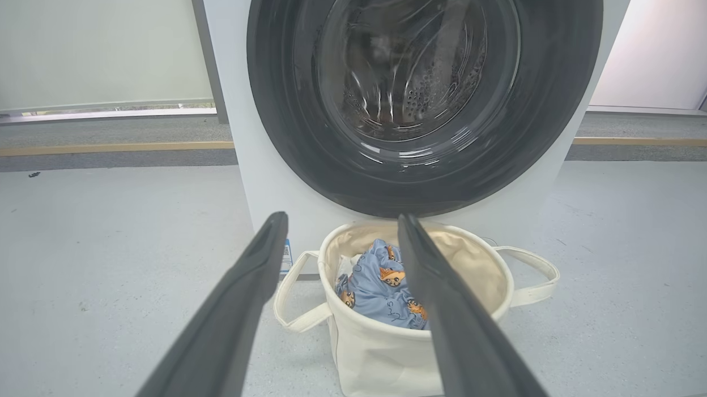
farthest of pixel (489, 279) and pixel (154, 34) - Pixel (154, 34)
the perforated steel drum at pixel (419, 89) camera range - 48.4 cm
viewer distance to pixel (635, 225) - 91.0 cm
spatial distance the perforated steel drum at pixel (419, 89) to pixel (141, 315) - 76.5 cm
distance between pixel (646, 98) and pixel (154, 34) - 253.2 cm
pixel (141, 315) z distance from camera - 61.6 cm
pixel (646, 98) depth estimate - 143.9 cm
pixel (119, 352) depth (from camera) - 54.2 cm
